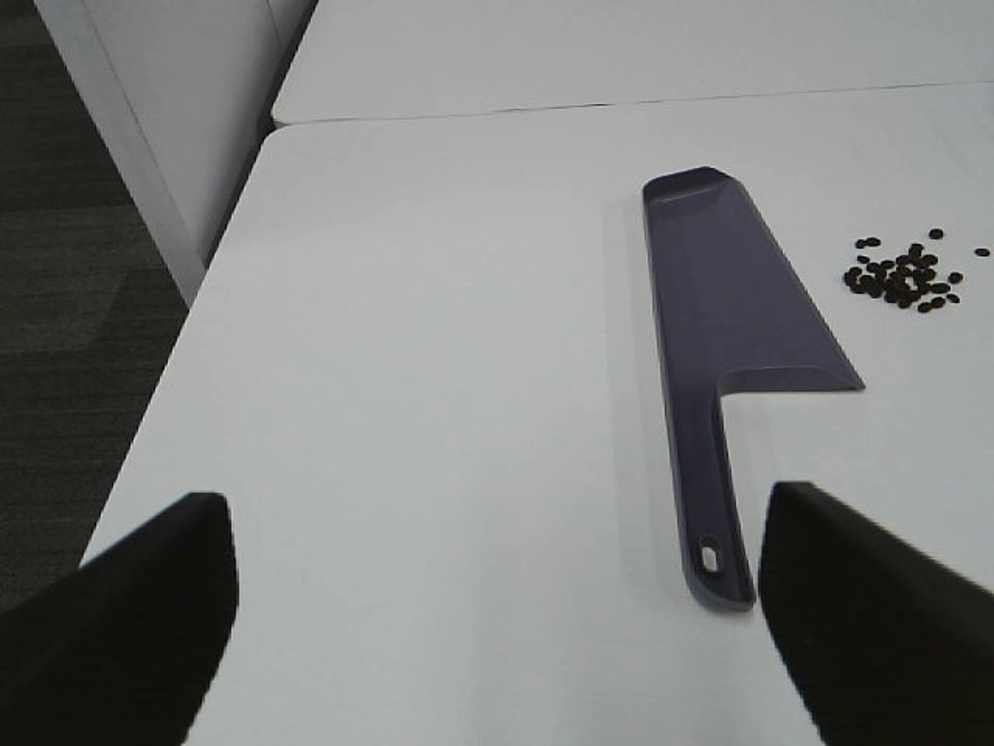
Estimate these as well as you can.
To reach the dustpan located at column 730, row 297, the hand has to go right.
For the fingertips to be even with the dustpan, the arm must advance 368 mm.
